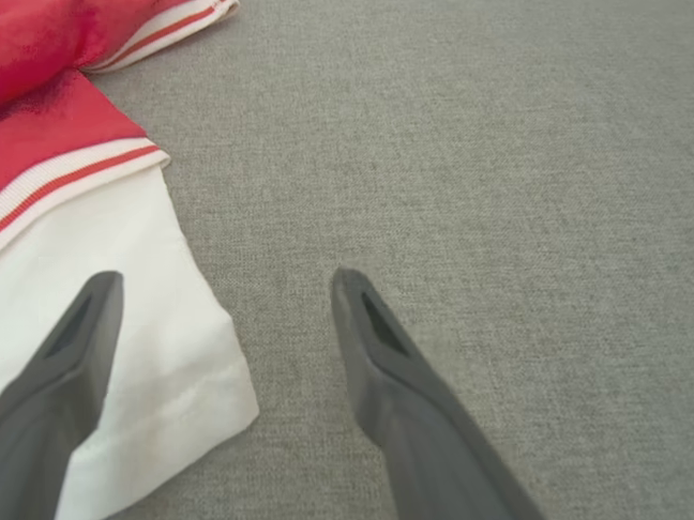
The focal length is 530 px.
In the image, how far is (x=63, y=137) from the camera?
0.535 ft

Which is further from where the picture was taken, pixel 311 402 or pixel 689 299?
pixel 689 299

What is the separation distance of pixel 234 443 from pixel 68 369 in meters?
0.065

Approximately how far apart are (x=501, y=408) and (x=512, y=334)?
21 mm

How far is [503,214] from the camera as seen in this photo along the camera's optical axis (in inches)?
7.04

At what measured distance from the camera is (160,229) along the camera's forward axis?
0.501 ft

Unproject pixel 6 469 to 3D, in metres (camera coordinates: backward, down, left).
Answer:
(-0.059, 0.026, 0.041)

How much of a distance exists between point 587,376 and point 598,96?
0.125 metres

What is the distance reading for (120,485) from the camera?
11.7 centimetres

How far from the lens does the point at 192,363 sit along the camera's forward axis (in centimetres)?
12.6

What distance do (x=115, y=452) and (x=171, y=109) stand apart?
134mm

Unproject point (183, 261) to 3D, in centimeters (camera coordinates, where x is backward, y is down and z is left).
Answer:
(-14.5, 0.1, 4.6)

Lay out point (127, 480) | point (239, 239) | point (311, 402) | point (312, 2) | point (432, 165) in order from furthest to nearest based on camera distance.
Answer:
point (312, 2), point (432, 165), point (239, 239), point (311, 402), point (127, 480)

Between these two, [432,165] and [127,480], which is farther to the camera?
[432,165]

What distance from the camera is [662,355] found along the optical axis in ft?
0.512

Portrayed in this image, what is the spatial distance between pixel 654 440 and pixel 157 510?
0.119m

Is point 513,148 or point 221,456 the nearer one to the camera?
point 221,456

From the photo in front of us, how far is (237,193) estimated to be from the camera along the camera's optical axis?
0.174 meters

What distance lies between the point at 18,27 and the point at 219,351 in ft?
0.447

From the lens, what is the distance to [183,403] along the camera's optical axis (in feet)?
0.407

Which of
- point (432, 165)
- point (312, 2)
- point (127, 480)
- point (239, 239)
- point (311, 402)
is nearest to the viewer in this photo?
point (127, 480)

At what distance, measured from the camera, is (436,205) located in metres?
0.178

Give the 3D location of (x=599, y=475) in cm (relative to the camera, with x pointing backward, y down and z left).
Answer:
(-13.7, 5.0, -5.7)
